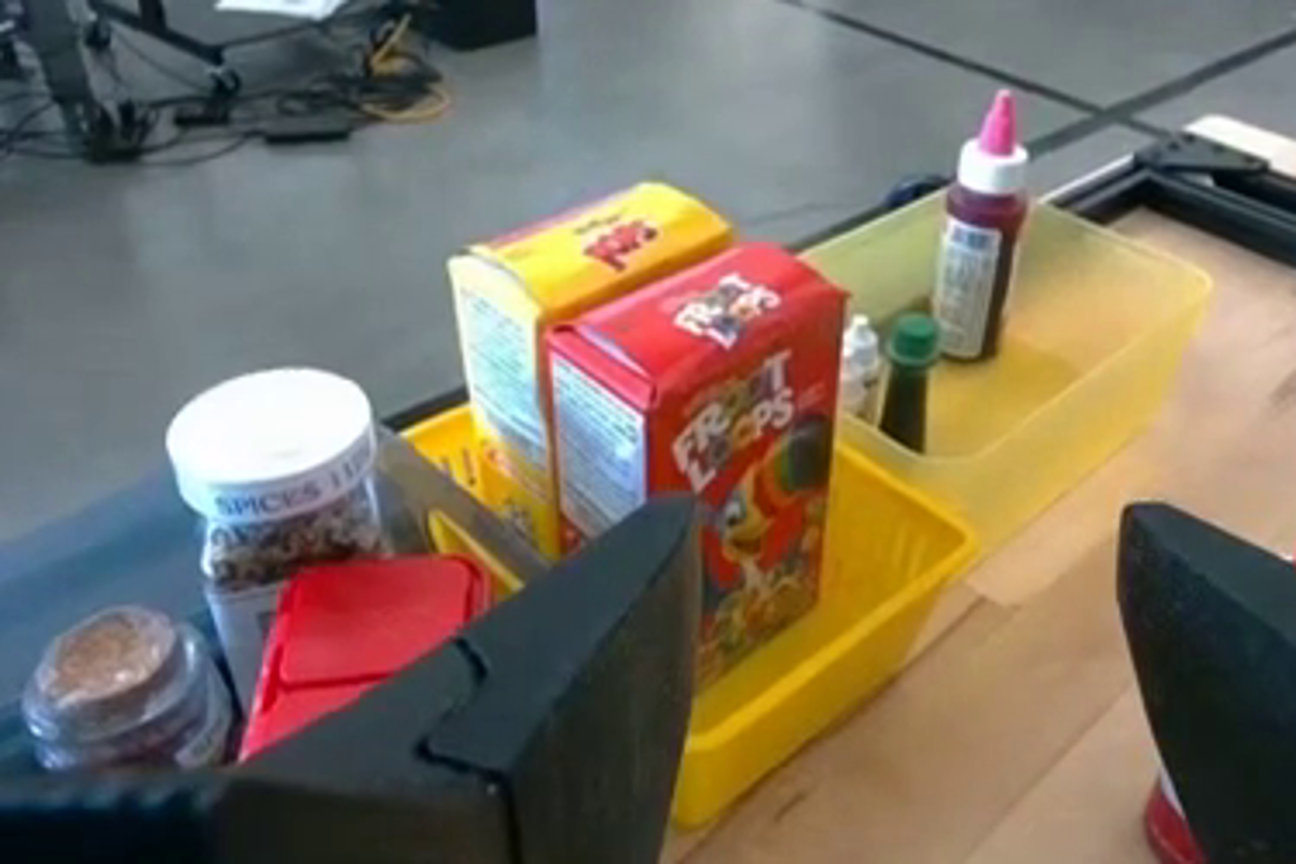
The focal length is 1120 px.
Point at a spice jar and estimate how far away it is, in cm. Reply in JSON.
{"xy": [122, 703], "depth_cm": 25.2}
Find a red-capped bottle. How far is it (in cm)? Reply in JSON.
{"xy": [983, 229], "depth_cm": 46.6}
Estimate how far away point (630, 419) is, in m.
0.27
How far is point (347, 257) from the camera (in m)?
2.19
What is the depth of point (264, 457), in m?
0.25
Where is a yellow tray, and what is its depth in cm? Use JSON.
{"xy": [896, 540], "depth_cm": 34.3}
